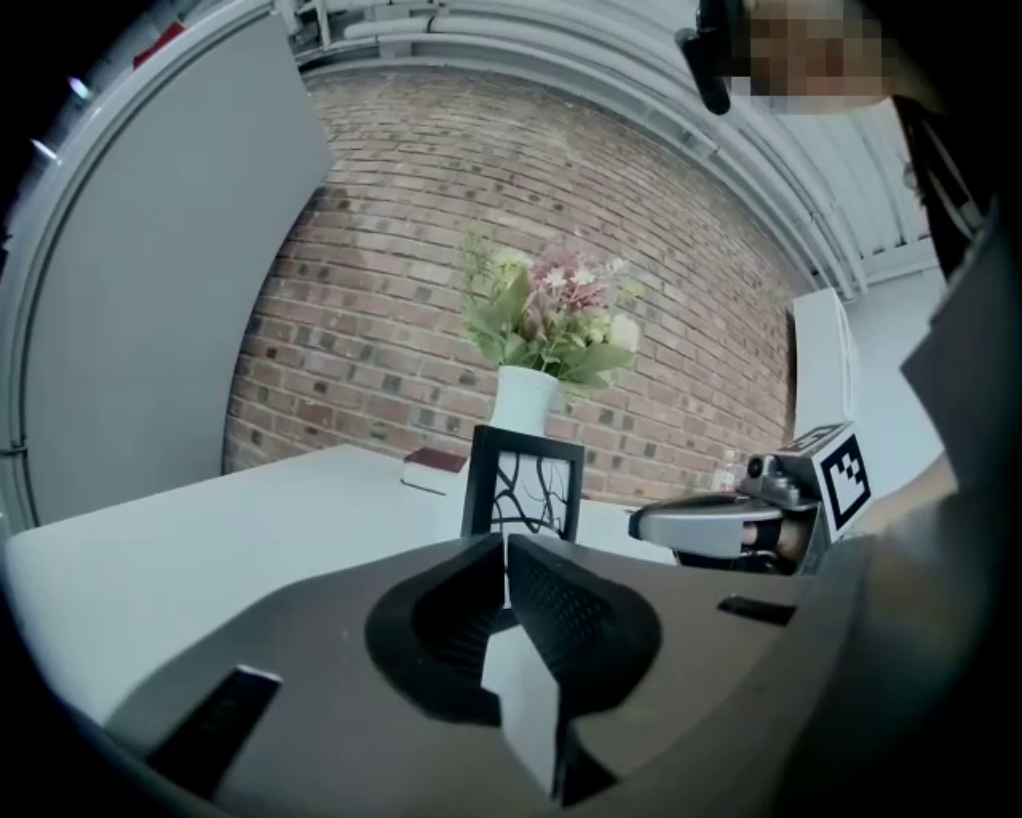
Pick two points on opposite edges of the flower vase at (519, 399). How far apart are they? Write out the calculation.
Real size ~ 5.0 cm
Opposite edges: (497, 395), (553, 406)
Size in pixels = sqrt((553 - 497)**2 + (406 - 395)**2) = 57 px
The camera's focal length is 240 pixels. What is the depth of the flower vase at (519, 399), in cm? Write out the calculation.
Distance = focal length * real size / size in pixels = 240 * 5.0 / 57 = 21.1 cm
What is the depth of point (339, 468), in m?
0.368
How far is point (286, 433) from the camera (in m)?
0.489
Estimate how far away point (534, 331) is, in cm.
19.3
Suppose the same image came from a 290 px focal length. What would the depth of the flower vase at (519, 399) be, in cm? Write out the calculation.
Distance = focal length * real size / size in pixels = 290 * 5.0 / 57 = 25.4 cm
